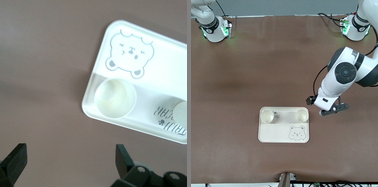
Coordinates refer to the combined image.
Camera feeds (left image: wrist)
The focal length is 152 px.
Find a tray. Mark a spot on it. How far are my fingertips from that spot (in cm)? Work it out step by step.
Where the fingertips would meet: at (71, 152), depth ~ 16.4 cm
Tray: at (184, 62), depth ~ 34.6 cm
Ahead = object depth - fingertip depth = 34.6 - 16.4 = 18.2 cm
Right of the fingertips ~ 25.1 cm
Down from the fingertips ~ -13.7 cm
Distance = sqrt(ahead**2 + right**2 + down**2) = sqrt(18.2**2 + 25.1**2 + (-13.7)**2) = 33.9 cm
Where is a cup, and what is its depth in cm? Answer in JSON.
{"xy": [115, 98], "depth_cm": 35.0}
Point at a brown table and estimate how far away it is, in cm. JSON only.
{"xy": [13, 70], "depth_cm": 33.4}
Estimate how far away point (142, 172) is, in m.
0.101
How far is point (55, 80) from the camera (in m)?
0.343
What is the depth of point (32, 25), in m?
0.317
